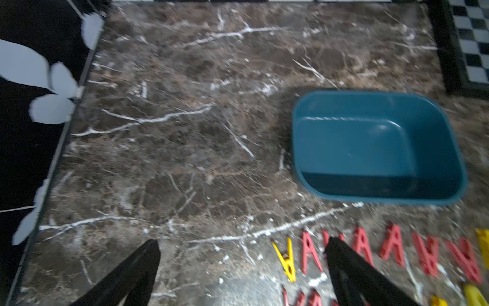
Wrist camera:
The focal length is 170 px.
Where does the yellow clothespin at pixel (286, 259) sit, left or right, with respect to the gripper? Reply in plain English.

Right, no doubt.

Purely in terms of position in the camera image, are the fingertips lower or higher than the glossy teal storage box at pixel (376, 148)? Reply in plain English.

In the camera image, the fingertips appear lower than the glossy teal storage box at pixel (376, 148).

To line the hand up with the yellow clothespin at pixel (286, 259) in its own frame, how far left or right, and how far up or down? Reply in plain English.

To line the gripper up with the yellow clothespin at pixel (286, 259) in its own frame, it should move 73 millimeters to the right and 182 millimeters down.

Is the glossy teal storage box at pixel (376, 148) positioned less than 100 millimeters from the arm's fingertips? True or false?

False.

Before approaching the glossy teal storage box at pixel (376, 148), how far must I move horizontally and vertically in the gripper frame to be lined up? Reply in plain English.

Move the gripper 255 millimeters to the right and 57 millimeters down.

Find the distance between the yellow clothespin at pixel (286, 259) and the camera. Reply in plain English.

Roughly 272 millimeters.

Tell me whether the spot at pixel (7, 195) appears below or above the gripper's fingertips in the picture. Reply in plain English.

In the picture, the spot at pixel (7, 195) is above the gripper's fingertips.

